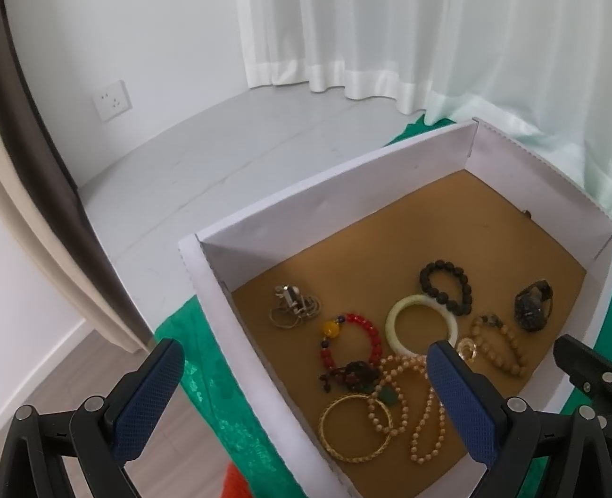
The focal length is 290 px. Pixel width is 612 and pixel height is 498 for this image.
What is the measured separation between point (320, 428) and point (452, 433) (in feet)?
0.40

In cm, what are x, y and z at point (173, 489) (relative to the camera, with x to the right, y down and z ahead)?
(-43.1, 77.4, 62.4)

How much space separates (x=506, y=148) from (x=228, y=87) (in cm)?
78.8

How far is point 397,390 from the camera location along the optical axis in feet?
0.76

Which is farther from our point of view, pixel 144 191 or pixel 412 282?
pixel 144 191

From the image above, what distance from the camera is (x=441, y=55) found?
18.05 inches

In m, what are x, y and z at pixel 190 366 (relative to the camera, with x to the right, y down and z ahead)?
(-0.120, 0.121, 0.268)

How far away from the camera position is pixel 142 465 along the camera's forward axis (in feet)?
2.20

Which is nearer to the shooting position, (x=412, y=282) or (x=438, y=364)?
(x=438, y=364)

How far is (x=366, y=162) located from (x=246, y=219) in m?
0.15

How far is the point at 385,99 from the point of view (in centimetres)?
70.2

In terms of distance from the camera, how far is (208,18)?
60.5 centimetres

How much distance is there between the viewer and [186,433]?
2.494 feet

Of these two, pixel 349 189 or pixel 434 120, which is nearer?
pixel 349 189

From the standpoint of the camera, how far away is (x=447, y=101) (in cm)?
51.9

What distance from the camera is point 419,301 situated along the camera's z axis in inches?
11.25

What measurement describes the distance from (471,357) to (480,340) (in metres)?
0.02

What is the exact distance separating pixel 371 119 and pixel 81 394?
1394 millimetres

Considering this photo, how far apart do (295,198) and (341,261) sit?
9.9 cm

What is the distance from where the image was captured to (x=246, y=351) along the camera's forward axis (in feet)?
0.58

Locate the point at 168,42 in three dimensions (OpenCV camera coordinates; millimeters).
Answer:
(-367, -555, 568)

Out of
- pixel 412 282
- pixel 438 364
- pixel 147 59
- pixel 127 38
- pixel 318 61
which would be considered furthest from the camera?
pixel 318 61

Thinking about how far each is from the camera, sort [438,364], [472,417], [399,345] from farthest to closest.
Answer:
[399,345] > [438,364] > [472,417]
